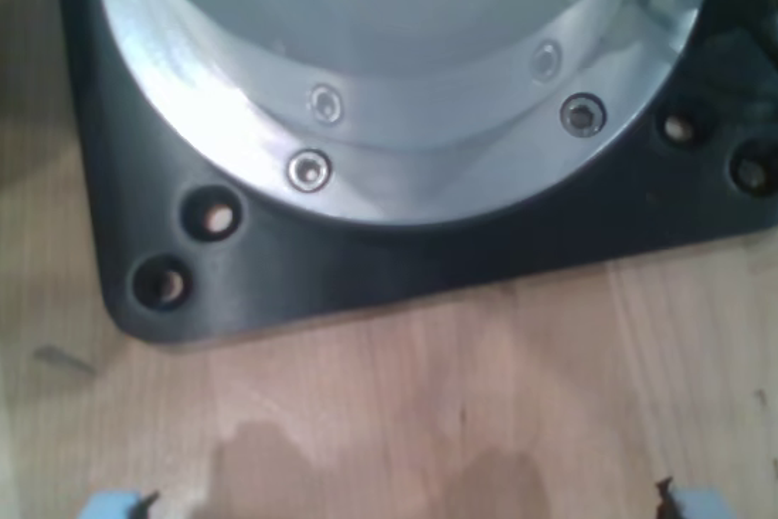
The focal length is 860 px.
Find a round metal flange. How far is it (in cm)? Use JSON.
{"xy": [452, 143], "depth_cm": 13.6}
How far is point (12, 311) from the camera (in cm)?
18.3
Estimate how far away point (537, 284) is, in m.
0.178
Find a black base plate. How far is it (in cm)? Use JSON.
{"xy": [651, 194], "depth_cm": 17.1}
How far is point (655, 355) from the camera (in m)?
0.176
